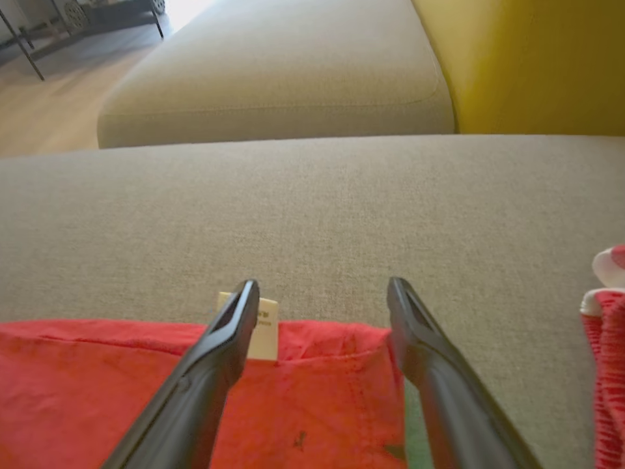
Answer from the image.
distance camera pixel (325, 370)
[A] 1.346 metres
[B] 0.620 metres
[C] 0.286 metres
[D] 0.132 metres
D
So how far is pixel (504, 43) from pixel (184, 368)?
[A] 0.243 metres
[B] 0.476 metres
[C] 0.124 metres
B
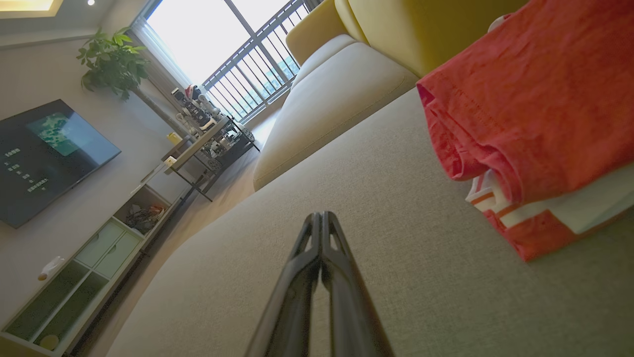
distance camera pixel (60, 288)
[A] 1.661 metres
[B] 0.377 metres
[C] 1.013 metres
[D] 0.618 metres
A
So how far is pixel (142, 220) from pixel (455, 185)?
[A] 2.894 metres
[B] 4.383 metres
A
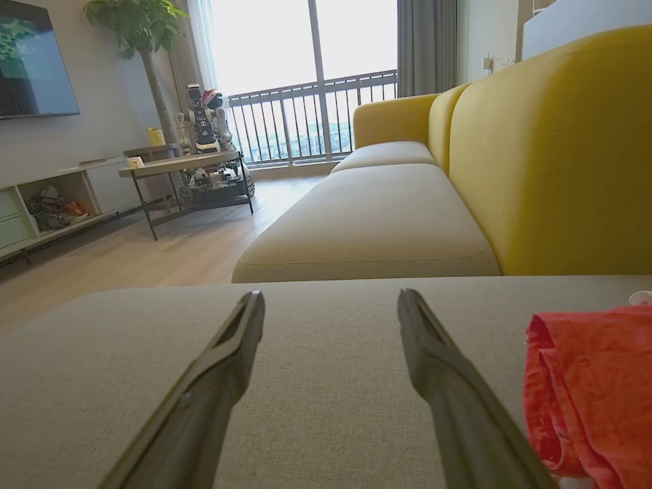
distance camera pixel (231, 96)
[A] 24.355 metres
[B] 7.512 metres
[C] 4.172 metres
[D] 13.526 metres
C
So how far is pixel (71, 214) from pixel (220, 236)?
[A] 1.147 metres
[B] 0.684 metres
A
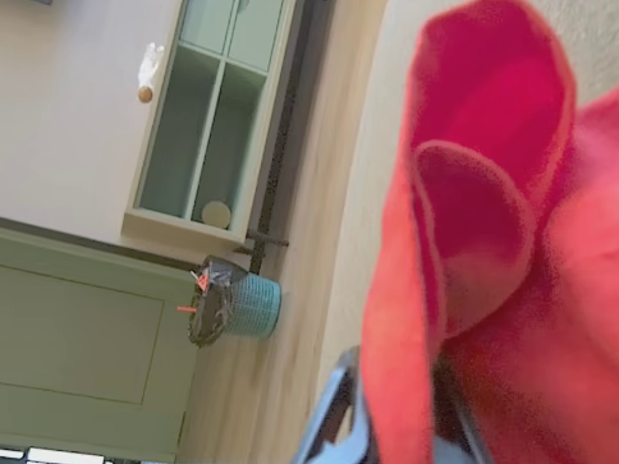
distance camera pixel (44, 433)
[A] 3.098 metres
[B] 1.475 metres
A
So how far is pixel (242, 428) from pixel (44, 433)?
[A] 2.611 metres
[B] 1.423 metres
B
